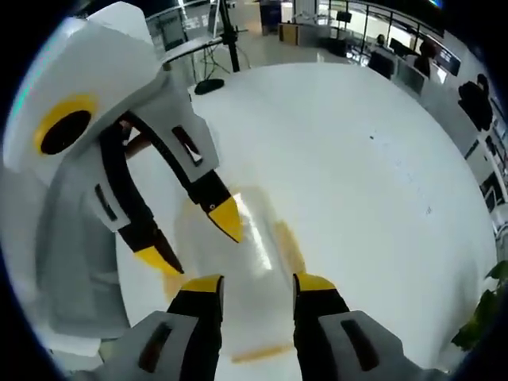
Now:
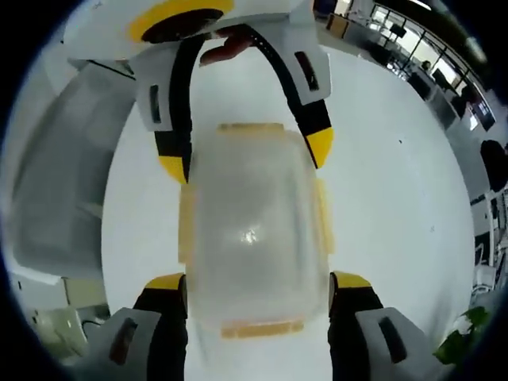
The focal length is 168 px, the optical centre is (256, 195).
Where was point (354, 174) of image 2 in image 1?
[326, 194]
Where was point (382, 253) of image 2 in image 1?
[375, 258]
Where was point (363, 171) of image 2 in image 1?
[336, 187]
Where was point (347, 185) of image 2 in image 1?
[321, 208]
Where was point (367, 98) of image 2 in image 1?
[328, 107]
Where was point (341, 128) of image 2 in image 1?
[305, 153]
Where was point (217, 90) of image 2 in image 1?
hidden
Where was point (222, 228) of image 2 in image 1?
hidden
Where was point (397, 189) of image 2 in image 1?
[377, 190]
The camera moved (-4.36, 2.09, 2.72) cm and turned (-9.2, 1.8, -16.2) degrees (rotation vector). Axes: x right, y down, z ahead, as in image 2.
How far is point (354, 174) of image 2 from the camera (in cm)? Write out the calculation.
Match in image 1: (326, 194)
Lens distortion: too large to triangulate
Depth by eye ≈ 22.0 cm
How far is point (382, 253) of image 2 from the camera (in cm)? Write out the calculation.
Match in image 1: (375, 258)
Lens distortion: too large to triangulate
Depth by eye ≈ 18.3 cm
